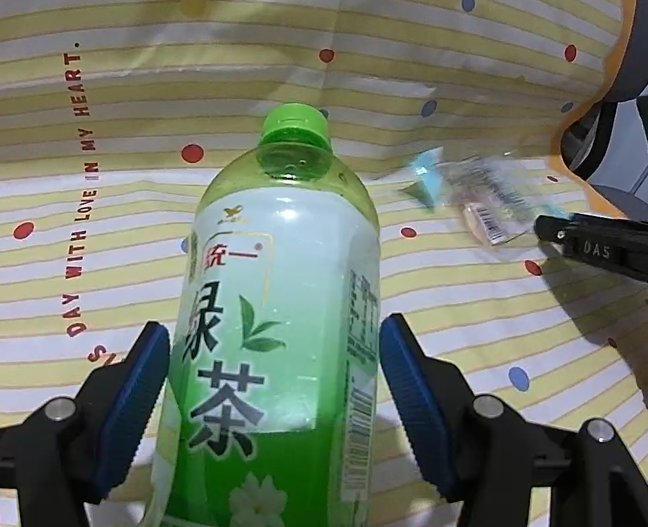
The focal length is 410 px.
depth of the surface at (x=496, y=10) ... 0.23 m
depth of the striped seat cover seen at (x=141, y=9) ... 0.18 m
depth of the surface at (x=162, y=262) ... 0.21 m
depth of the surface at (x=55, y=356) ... 0.16 m
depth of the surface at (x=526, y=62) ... 0.26 m
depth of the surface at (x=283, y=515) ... 0.07 m
